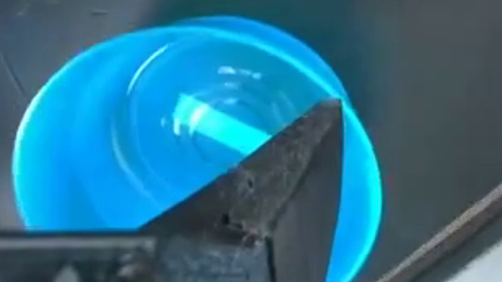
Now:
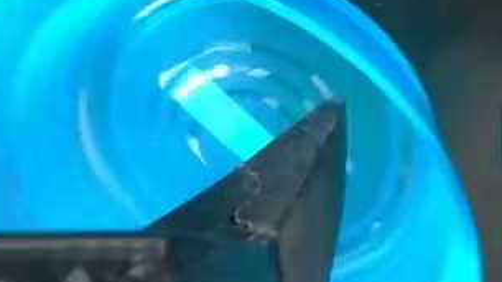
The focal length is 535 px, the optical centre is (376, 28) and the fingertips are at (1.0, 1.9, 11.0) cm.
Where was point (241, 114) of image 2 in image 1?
[232, 121]
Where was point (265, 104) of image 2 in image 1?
[248, 112]
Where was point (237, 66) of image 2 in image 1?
[219, 88]
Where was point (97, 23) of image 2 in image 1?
[117, 79]
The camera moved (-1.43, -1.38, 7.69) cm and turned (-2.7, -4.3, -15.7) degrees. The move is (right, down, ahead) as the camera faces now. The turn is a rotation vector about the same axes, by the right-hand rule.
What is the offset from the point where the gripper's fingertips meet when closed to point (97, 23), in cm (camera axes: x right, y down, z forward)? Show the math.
In image 1: (117, 79)
Lens distortion: small
With the camera's turn undone = (117, 79) rotated by (2.7, 4.3, 15.7) degrees = (164, -11)
Parallax in x = 164 - 97 = 67 px
Pixels from centre = 164 - 376 = -212 px
Depth = (focal length · move right - pixels from centre · move ahead) / parallax = (535 · (-1.43) - (-212) · 7.69) / 67 = (-765.05 - (-1630.28)) / 67 = 865.23 / 67 = 12.9 cm
Right of the camera = (x - centre x) · depth / focal length = (97 - 376) · 12.9 / 535 = -6.7 cm
Down from the camera = (y - centre y) · depth / focal length = (23 - 28) · 12.9 / 535 = -0.1 cm
From the fingertips = (right, down, depth) - fingertips = (-6.7, -0.1, 12.9) - (1.0, 1.9, 11.0) = (-7.7, -2.0, 1.9) cm
Between the fingers? no
